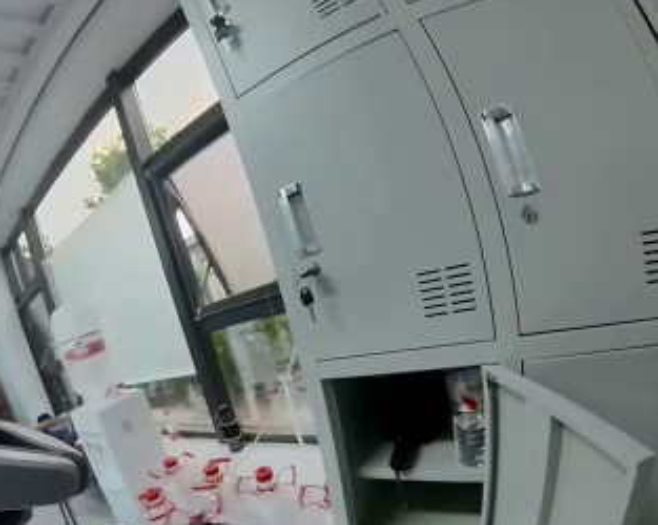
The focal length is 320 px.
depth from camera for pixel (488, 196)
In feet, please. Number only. 1.4
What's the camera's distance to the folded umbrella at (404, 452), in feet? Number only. 1.8
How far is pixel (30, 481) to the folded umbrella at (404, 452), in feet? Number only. 2.0
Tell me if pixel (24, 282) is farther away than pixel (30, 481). yes
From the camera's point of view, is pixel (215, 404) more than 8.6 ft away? no
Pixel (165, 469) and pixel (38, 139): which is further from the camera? pixel (38, 139)
